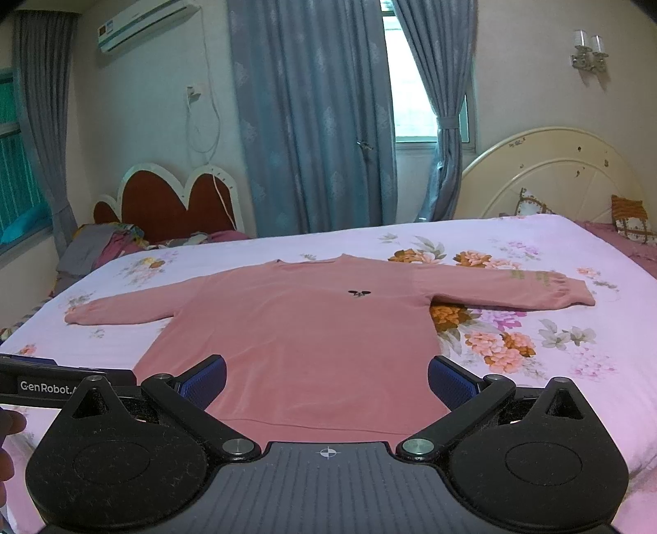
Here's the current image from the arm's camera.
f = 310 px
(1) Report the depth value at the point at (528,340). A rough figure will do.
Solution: 42 centimeters
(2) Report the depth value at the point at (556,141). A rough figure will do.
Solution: 133 centimeters
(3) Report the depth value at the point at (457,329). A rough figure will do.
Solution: 48 centimeters
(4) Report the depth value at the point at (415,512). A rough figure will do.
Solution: 4 centimeters
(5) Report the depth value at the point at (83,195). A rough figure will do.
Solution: 191 centimeters
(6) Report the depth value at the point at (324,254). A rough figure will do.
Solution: 82 centimeters
